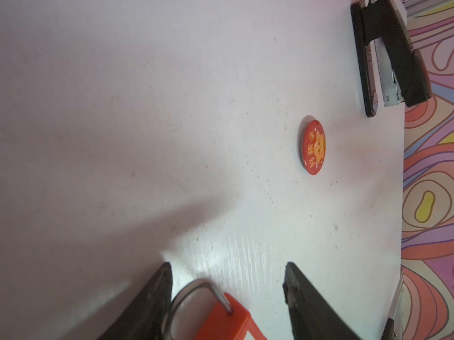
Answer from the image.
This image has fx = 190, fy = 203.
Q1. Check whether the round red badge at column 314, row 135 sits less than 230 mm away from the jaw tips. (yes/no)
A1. yes

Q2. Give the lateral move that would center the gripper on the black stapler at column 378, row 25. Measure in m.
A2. Close to 0.193 m right.

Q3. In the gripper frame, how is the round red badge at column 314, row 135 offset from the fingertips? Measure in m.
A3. It's 0.083 m right, 0.033 m up and 0.109 m forward in the gripper's frame.

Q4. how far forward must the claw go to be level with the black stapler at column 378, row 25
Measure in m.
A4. The black stapler at column 378, row 25 is 0.225 m ahead.

